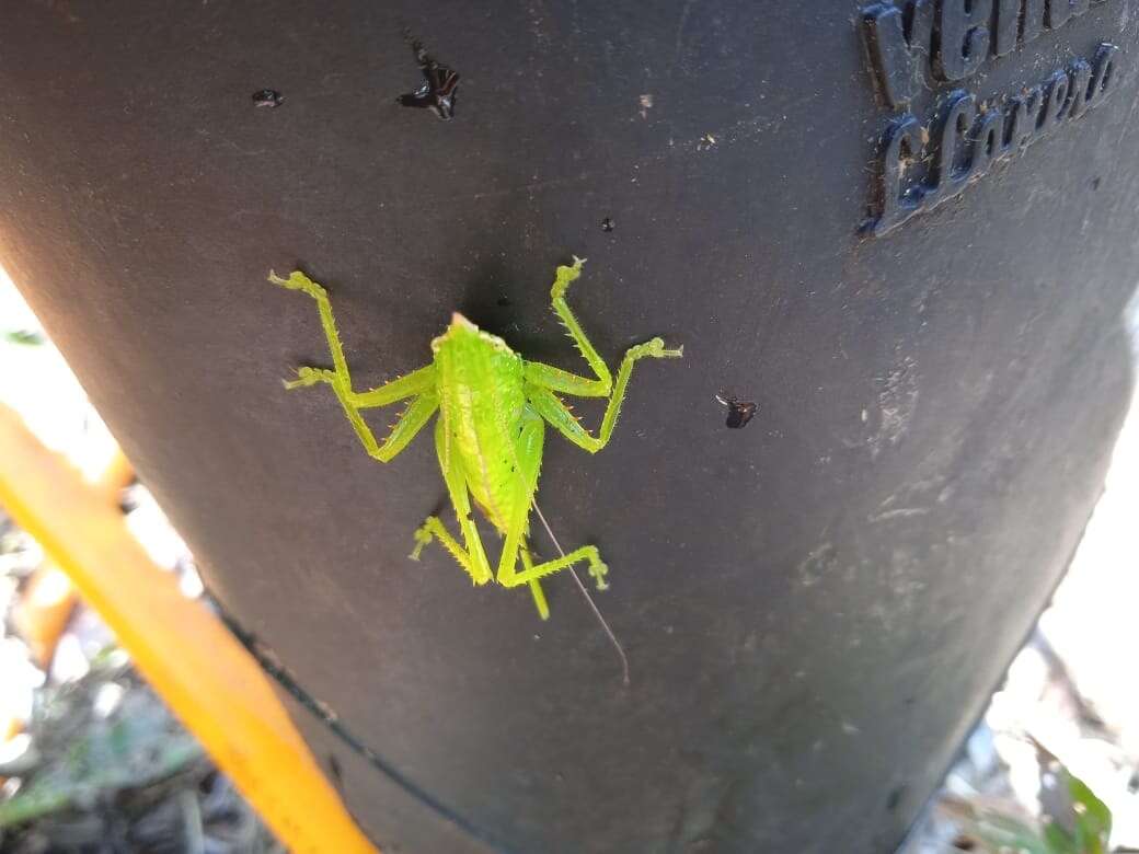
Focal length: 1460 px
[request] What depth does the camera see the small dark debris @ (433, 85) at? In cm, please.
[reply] 18.6
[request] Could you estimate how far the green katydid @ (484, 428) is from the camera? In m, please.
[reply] 0.242
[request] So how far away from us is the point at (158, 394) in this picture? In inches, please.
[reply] 9.2
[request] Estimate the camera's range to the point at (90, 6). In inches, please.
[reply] 7.3
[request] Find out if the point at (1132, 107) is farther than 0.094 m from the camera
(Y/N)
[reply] Y
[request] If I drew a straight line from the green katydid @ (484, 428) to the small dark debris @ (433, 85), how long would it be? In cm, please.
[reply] 7.1
